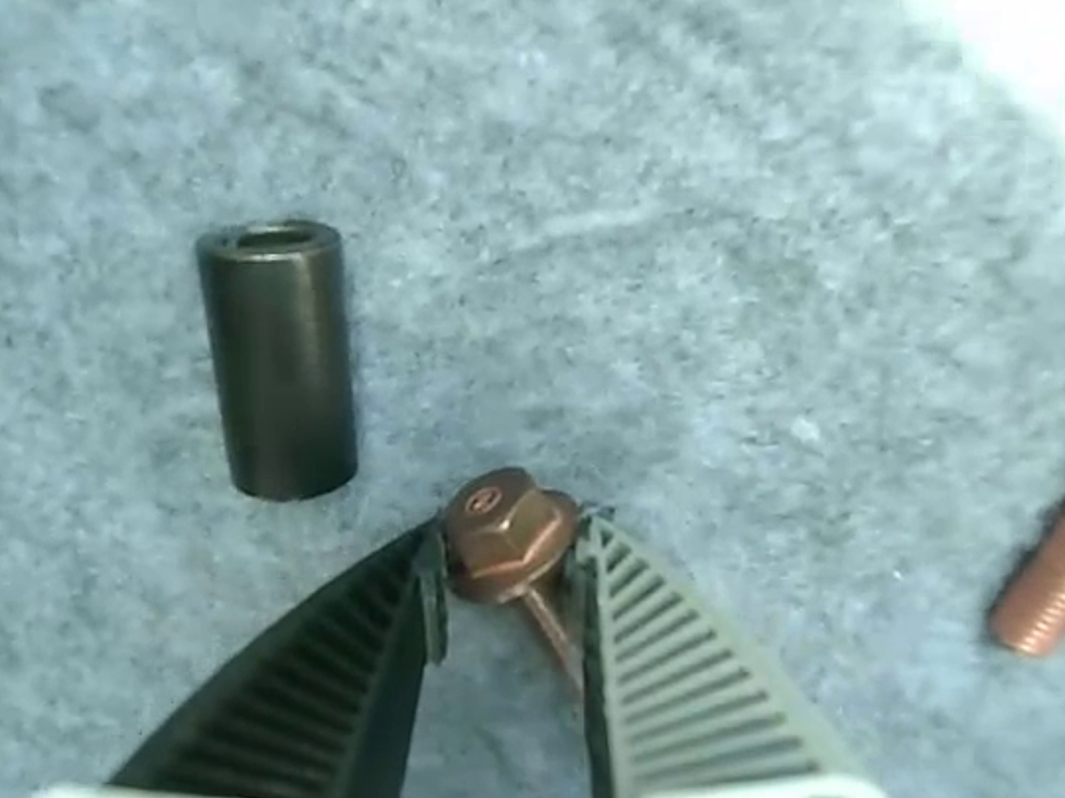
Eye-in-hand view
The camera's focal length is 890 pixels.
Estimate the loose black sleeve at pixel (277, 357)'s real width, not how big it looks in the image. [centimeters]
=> 1.8
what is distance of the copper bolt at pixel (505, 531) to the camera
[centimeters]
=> 11.5
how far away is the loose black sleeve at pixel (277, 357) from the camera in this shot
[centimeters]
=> 11.0
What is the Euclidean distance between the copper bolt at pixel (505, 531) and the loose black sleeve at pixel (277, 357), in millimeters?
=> 36
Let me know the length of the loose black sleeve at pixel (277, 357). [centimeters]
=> 3.6
